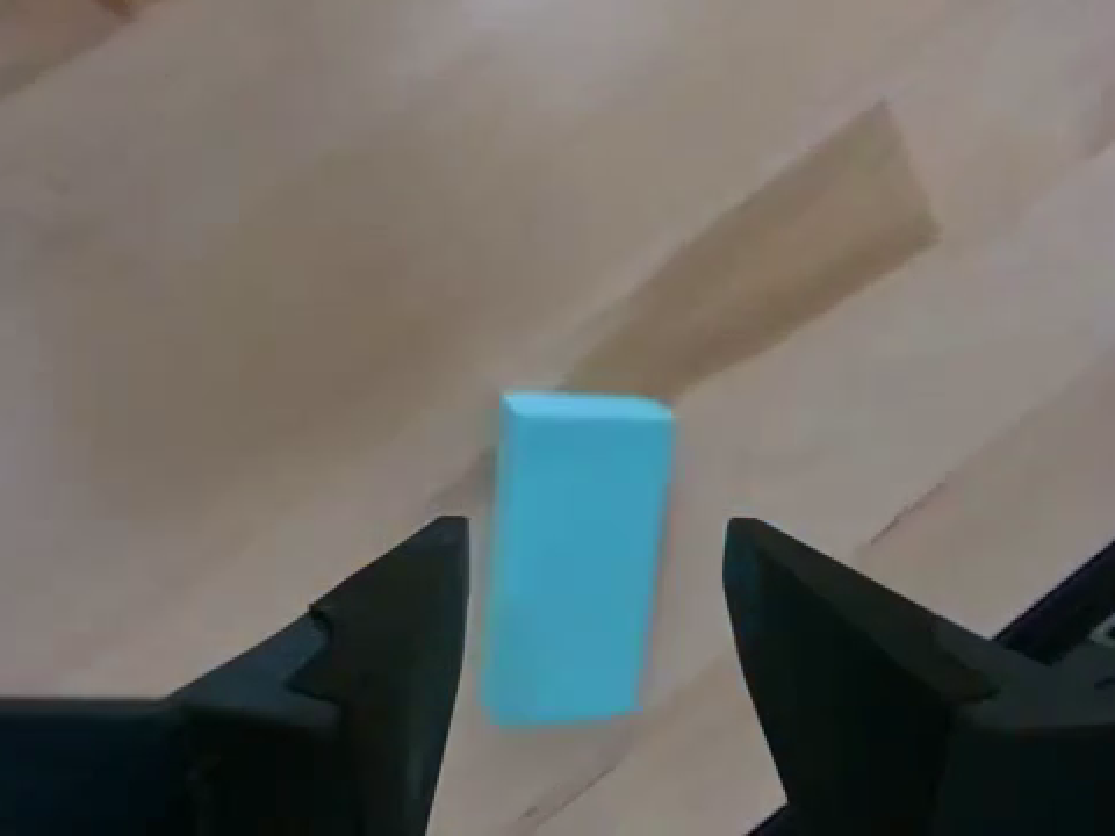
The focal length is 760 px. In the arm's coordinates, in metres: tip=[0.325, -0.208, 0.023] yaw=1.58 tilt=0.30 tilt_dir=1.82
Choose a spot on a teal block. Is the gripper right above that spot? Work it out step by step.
Teal block: pixel (581, 553)
Spot straight below the gripper: (559, 496)
Error right in the image ≈ 0.005 m
Error up in the image ≈ -0.011 m
Image right, in the arm's axes = (cos(yaw), sin(yaw)) = (cos(1.58), sin(1.58)) = (-0.009, 1.000)
Image up, in the arm's axes = (-sin(yaw), cos(yaw)) = (-1.000, -0.009)
Move = error right × image right + error up × image up = 0.005 × (-0.009, 1.000) + (-0.011) × (-1.000, -0.009) = (0.011, 0.005) m
New position = tip + move = (0.325, -0.208) + (0.011, 0.005) = (0.336, -0.203) m
Distance to move = √(0.011² + 0.005²) = 0.012 m
Lined up (within 0.02 m)? 0.012 < 0.02, so yes
